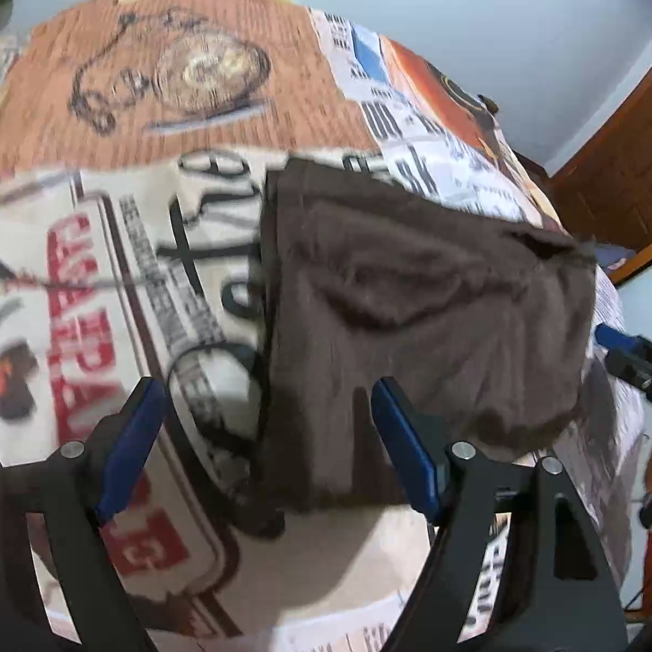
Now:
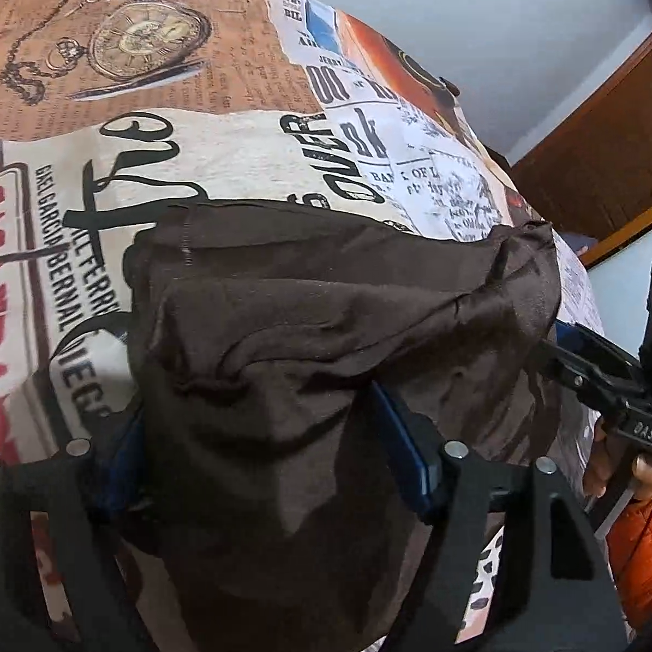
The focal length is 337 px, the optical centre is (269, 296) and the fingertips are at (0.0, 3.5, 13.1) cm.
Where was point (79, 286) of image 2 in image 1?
[182, 315]
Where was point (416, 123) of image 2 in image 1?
[463, 159]
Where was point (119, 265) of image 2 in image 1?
[219, 299]
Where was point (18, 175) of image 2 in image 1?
[101, 204]
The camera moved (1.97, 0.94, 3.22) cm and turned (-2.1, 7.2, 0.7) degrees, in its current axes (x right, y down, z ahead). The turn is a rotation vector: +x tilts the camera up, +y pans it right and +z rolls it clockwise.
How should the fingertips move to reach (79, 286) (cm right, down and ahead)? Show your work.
Same point in image 1: (182, 315)
Lens distortion: too large to triangulate
Depth by eye ≈ 14.3 cm
Right of the camera ≈ -9.1 cm
Down from the camera ≈ -0.5 cm
Offset = (right, down, depth) - fingertips = (-9.1, -0.5, 14.3) - (0.0, 3.5, 13.1) = (-9.1, -4.0, 1.2) cm
Between the fingers? no
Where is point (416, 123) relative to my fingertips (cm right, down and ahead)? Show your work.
Same point in image 1: (463, 159)
Lens distortion: too large to triangulate
Depth by eye ≈ 25.2 cm
Right of the camera ≈ 13.2 cm
Down from the camera ≈ -15.6 cm
Offset = (right, down, depth) - fingertips = (13.2, -15.6, 25.2) - (0.0, 3.5, 13.1) = (13.2, -19.1, 12.1) cm
Between the fingers? no
